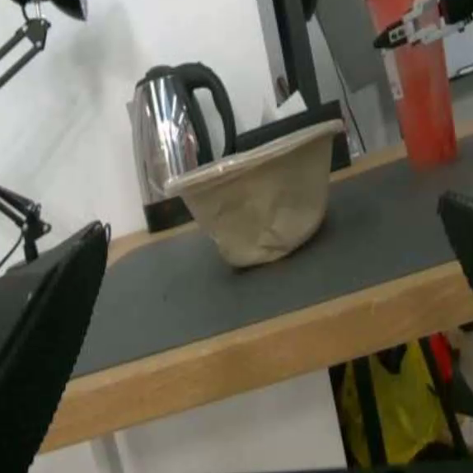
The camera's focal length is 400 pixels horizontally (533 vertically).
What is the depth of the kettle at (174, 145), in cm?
78.8
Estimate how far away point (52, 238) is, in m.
0.941
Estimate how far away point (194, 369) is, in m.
0.242
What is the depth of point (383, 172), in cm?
60.7
